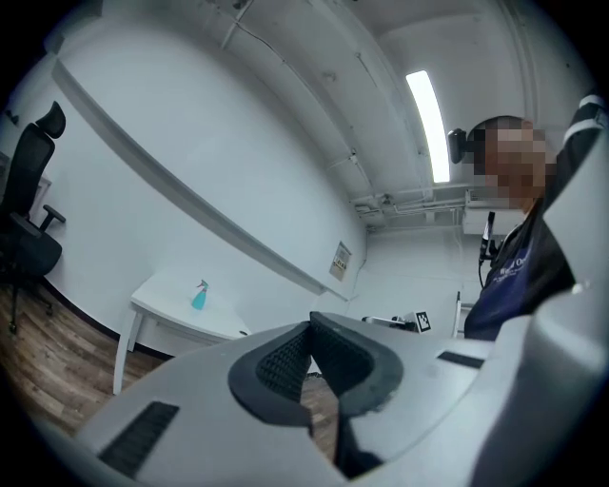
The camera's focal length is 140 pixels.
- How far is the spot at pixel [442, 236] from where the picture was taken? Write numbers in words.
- one hundred ninety-five centimetres
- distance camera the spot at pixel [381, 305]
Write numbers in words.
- two hundred five centimetres
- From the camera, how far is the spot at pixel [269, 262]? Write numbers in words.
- one hundred fifty-two centimetres
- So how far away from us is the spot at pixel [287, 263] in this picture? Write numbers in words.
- one hundred sixty-nine centimetres
